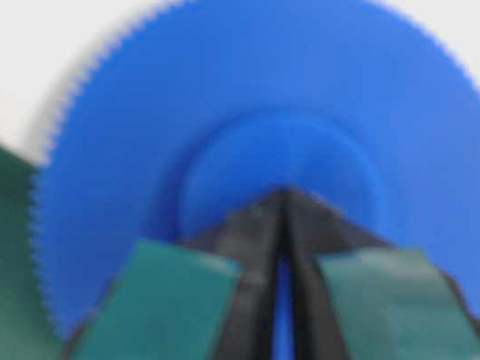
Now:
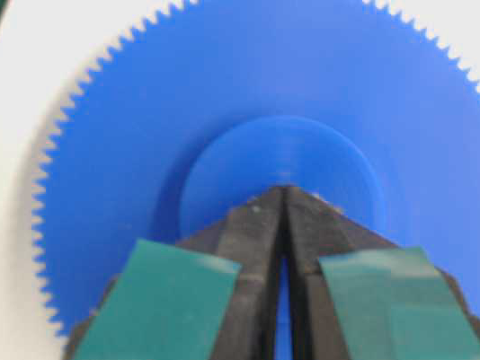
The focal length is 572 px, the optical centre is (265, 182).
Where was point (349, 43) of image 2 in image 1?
out of view
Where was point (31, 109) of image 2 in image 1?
out of view
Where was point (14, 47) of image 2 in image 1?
out of view
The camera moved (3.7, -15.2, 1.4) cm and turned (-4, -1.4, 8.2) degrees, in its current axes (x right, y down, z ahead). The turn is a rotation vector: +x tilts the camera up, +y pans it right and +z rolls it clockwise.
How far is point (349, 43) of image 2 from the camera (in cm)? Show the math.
Same point in image 1: out of view, so can't triangulate
Estimated depth ≈ 16.2 cm
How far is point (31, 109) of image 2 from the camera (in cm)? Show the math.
Same point in image 1: out of view, so can't triangulate
Estimated depth ≈ 16.2 cm
